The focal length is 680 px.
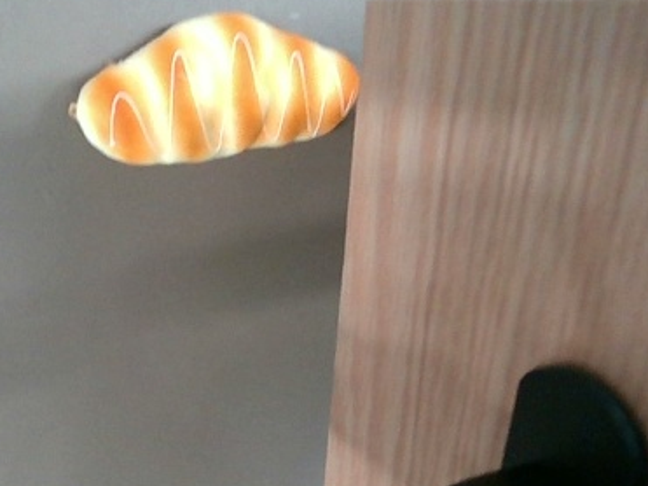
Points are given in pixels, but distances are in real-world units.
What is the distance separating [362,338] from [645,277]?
8.5 cm

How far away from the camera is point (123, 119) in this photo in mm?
293

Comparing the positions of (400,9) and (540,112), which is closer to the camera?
(540,112)

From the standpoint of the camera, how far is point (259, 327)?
1.279ft

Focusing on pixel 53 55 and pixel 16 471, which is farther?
pixel 16 471

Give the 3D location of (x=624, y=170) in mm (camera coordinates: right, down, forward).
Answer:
(49, -12, 120)

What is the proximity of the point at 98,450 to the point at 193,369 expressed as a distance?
0.072 metres

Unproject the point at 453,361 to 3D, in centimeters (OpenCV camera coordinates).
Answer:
(2.9, 2.7, 15.6)

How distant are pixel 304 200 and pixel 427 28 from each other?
225 millimetres

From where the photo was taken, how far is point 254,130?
0.318m

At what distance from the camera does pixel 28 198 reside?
0.318 meters

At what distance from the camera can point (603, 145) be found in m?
0.123

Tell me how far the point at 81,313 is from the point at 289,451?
0.165 m

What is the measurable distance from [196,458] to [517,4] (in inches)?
13.23

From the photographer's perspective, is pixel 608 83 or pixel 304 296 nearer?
pixel 608 83

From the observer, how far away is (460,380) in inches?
6.07

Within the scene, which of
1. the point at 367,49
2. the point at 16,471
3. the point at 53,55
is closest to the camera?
the point at 367,49

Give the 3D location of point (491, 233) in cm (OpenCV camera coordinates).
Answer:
(3.4, -0.2, 14.5)

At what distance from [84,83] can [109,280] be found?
9.8 centimetres

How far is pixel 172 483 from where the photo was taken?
0.397 metres

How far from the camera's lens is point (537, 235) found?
0.442 feet

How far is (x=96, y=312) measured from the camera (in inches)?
13.67

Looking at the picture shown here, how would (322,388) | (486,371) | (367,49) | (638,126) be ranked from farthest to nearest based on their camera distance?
(322,388) → (367,49) → (486,371) → (638,126)
